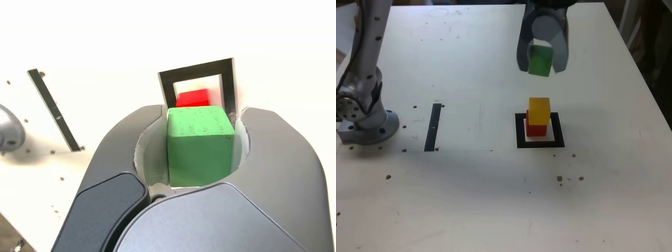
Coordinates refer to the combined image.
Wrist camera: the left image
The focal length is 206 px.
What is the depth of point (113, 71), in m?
0.282
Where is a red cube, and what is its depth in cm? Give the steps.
Location: (192, 97)
Edges: (177, 99), (210, 96)
Apparent span = √((210 - 177)² + (99 - 96)²) = 33 px
Physical span ≈ 4.4 cm
Depth = focal length · physical span / apparent span = 206 · 4.4 / 33 = 27.5 cm
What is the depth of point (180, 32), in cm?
24.7
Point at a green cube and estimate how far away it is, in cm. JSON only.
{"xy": [200, 144], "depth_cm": 11.2}
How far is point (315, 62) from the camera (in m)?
0.245
